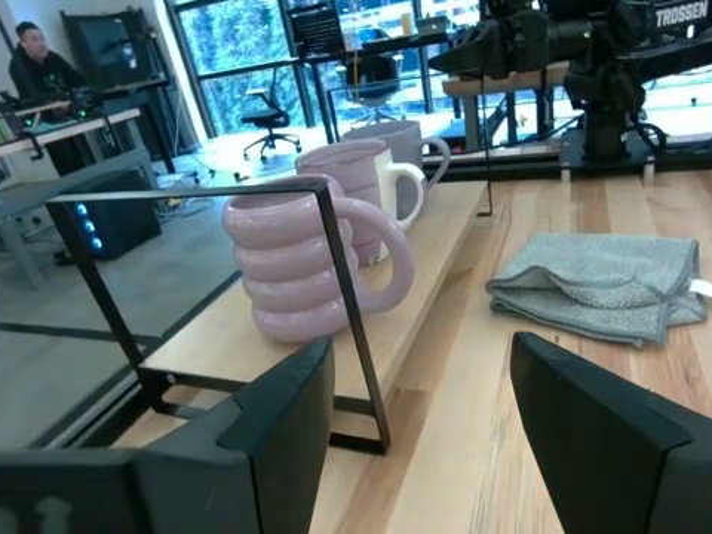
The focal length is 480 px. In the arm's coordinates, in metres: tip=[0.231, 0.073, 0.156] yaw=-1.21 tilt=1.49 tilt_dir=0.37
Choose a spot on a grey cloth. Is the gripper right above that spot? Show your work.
Grey cloth: pixel (597, 284)
Where the gripper would land: below the picture
Error right in the picture ~ 0.156 m
Error up in the picture ~ 0.271 m
Picture right, in the arm's axes = (cos(yaw), sin(yaw)) = (cos(-1.21), sin(-1.21)) = (0.353, -0.936)
Picture up, in the arm's axes = (-sin(yaw), cos(yaw)) = (0.936, 0.353)
Move = error right * picture right + error up * picture up = 0.156 * (0.353, -0.936) + 0.271 * (0.936, 0.353) = (0.309, -0.050) m
New position = tip + move = (0.231, 0.073) + (0.309, -0.050) = (0.540, 0.023) m
Length of the move = sqrt(0.309**2 + (-0.050)**2) = 0.313 m
Lined up (within 0.02 m)? 0.313 >= 0.02, so no
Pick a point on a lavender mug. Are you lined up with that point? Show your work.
Lavender mug: pixel (270, 221)
Where the gripper would land: below the picture
Error right in the picture ~ -0.082 m
Error up in the picture ~ 0.199 m
Picture right, in the arm's axes = (cos(yaw), sin(yaw)) = (cos(-1.21), sin(-1.21)) = (0.353, -0.936)
Picture up, in the arm's axes = (-sin(yaw), cos(yaw)) = (0.936, 0.353)
Move = error right * picture right + error up * picture up = -0.082 * (0.353, -0.936) + 0.199 * (0.936, 0.353) = (0.157, 0.147) m
New position = tip + move = (0.231, 0.073) + (0.157, 0.147) = (0.388, 0.220) m
Length of the move = sqrt(0.157**2 + 0.147**2) = 0.215 m
Lined up (within 0.02 m)? 0.215 >= 0.02, so no
